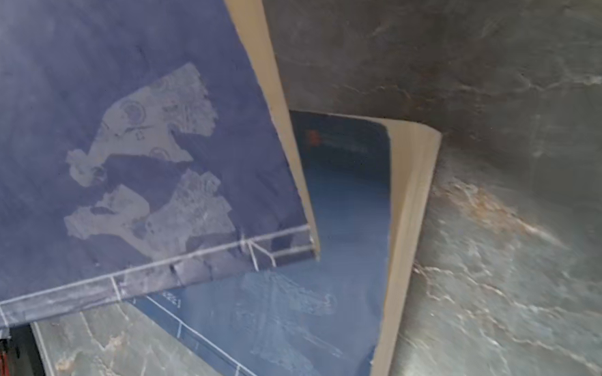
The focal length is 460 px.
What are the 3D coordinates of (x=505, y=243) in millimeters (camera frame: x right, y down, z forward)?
(69, 18, 174)

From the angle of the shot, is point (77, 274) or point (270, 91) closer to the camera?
point (270, 91)

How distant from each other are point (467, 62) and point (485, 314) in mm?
88

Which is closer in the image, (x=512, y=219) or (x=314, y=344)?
(x=512, y=219)

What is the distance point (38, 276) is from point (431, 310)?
14.1 centimetres

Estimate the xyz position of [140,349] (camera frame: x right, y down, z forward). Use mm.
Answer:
(-107, 99, 294)

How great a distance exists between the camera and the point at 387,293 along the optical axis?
183 mm

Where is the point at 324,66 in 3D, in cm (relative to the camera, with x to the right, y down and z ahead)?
(1.0, -5.6, 23.0)

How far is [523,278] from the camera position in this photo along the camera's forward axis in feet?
0.555

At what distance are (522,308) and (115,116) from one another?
5.64 inches

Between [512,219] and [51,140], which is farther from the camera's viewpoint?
[512,219]

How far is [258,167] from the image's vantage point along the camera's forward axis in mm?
110

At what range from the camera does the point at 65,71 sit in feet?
0.333

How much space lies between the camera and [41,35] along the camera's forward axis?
0.097 m

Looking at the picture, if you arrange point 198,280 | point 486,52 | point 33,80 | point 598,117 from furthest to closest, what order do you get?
point 486,52
point 598,117
point 198,280
point 33,80

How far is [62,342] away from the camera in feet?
1.188

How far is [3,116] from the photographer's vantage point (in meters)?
0.108

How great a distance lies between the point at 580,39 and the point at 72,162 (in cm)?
16.5

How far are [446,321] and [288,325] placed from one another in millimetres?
66

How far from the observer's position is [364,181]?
0.175m

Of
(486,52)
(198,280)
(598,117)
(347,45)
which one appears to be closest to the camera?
(198,280)

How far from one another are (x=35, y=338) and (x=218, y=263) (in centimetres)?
37.0

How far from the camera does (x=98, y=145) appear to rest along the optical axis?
111 millimetres
